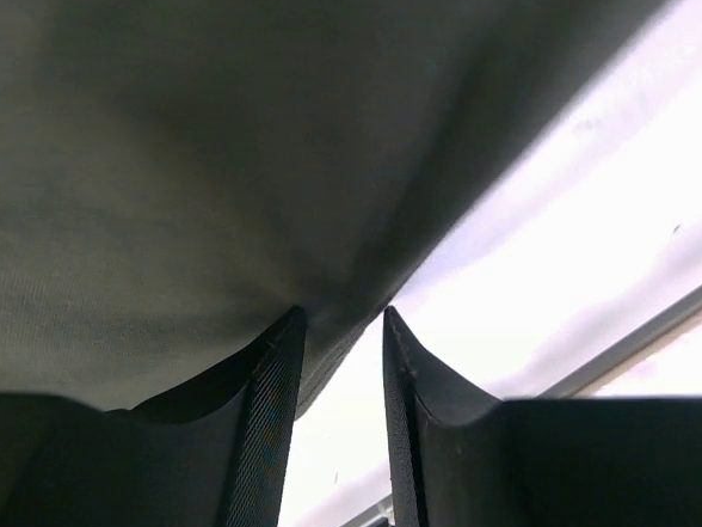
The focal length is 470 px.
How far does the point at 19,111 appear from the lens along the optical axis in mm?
94

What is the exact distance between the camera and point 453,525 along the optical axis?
51 mm

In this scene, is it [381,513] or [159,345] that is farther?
[381,513]

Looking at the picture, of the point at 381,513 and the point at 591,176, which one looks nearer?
the point at 591,176

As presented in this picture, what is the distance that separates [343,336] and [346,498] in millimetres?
148

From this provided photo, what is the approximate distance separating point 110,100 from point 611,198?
0.475 feet

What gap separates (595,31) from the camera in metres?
0.109

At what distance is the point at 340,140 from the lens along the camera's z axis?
0.373ft

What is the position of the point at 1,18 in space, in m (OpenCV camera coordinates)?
(-0.062, -0.043, 0.083)

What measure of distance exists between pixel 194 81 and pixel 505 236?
0.102 meters

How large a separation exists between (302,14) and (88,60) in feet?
0.139

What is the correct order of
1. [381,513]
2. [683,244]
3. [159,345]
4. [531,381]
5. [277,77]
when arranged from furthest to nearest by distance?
[381,513] > [531,381] > [683,244] > [159,345] > [277,77]

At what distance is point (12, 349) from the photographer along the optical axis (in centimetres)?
13.5

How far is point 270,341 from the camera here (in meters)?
0.112

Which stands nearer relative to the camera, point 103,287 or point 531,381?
point 103,287

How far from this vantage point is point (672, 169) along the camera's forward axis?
146mm

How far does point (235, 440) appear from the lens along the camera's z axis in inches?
2.71

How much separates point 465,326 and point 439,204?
63 millimetres

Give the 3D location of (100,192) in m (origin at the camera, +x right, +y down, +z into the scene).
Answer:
(-0.058, -0.016, 0.109)

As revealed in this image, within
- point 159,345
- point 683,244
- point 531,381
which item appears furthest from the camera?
point 531,381

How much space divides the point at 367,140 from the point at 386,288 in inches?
2.12

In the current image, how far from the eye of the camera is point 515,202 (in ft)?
0.462

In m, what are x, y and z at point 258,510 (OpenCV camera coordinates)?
(-0.017, 0.045, 0.085)
